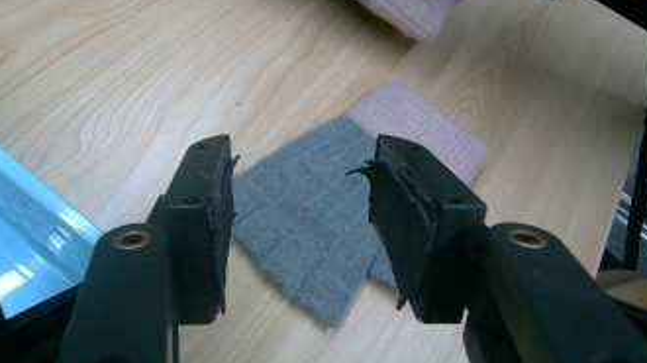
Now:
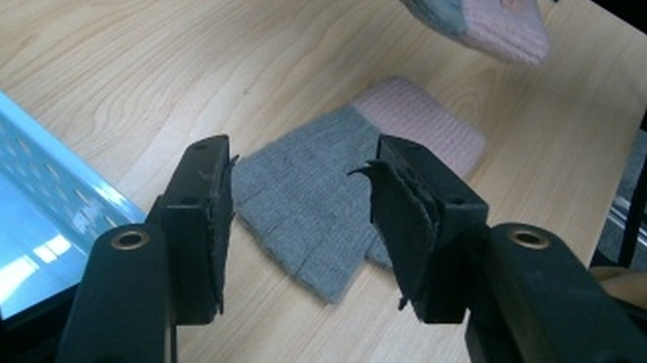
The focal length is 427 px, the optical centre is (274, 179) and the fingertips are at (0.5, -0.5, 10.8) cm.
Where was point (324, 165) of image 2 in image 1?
[321, 180]
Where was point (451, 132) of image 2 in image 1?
[452, 140]
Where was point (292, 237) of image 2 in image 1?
[290, 257]
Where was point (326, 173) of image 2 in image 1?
[324, 188]
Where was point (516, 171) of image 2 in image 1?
[519, 178]
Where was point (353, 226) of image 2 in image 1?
[353, 244]
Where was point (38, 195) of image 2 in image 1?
[18, 224]
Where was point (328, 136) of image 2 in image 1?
[324, 148]
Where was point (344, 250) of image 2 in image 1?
[344, 269]
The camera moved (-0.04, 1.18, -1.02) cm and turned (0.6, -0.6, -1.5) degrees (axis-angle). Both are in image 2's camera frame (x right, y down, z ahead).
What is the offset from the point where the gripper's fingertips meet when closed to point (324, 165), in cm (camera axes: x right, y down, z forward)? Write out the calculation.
Same point in image 1: (321, 180)
Lens distortion: small
Without the rotation = (321, 180) rotated by (-0.6, 0.6, 1.5) degrees = (325, 186)
Shift in y = 186 - 165 = 21 px
Pixels from centre = 186 - 179 = 7 px
Depth = (focal length * move down - pixels from centre * move ahead) / shift = (427 * 1.18 - 7 * (-1.02)) / 21 = (503.86 - (-7.14)) / 21 = 511 / 21 = 24.3 cm
Right of the camera = (x - centre x) * depth / focal length = (324 - 274) * 24.3 / 427 = 2.8 cm
Down from the camera = (y - centre y) * depth / focal length = (165 - 179) * 24.3 / 427 = -0.8 cm
Offset = (right, down, depth) - fingertips = (2.8, -0.8, 24.3) - (0.5, -0.5, 10.8) = (2.3, -0.3, 13.5) cm
Between the fingers? no
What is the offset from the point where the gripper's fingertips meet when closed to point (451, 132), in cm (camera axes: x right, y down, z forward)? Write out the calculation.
Same point in image 1: (452, 140)
Lens distortion: small
Without the rotation = (452, 140) rotated by (-0.6, 0.6, 1.5) degrees = (458, 149)
Shift in y = 149 - 132 = 17 px
Pixels from centre = 149 - 179 = -30 px
Depth = (focal length * move down - pixels from centre * move ahead) / shift = (427 * 1.18 - (-30) * (-1.02)) / 17 = (503.86 - 30.6) / 17 = 473.26 / 17 = 27.8 cm
Right of the camera = (x - centre x) * depth / focal length = (451 - 274) * 27.8 / 427 = 11.5 cm
Down from the camera = (y - centre y) * depth / focal length = (132 - 179) * 27.8 / 427 = -3.1 cm
Offset = (right, down, depth) - fingertips = (11.5, -3.1, 27.8) - (0.5, -0.5, 10.8) = (11.0, -2.6, 17.0) cm
Between the fingers? no
